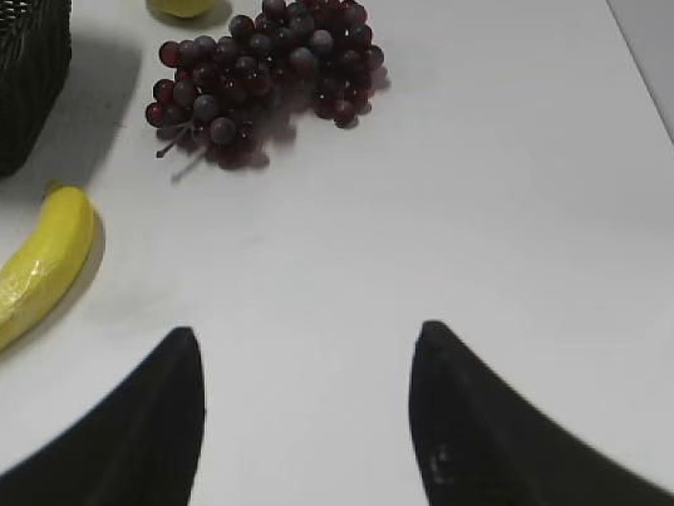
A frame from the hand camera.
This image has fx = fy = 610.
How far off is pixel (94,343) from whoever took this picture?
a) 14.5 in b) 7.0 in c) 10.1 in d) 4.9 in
a
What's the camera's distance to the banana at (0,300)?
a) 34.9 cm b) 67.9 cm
a
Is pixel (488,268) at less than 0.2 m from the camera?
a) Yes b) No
b
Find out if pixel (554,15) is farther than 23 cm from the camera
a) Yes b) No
a
